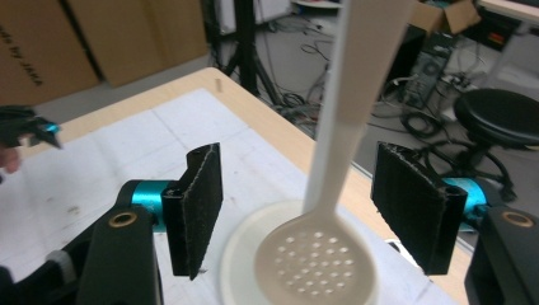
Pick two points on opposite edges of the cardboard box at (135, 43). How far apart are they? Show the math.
Real size ≈ 74.4 cm
Endpoints: (88, 43), (205, 43)
Size in the image = 205 − 88 = 117 px
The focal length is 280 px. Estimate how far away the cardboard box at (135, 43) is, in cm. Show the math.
Depth = focal length × real size ÷ size in the image = 280 × 74.4 ÷ 117 = 178.1 cm
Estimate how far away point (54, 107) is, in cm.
164.7
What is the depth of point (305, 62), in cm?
207.2
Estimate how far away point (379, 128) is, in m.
1.57
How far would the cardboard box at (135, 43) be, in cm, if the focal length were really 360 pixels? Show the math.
Depth = focal length × real size ÷ size in the image = 360 × 74.4 ÷ 117 = 228.9 cm
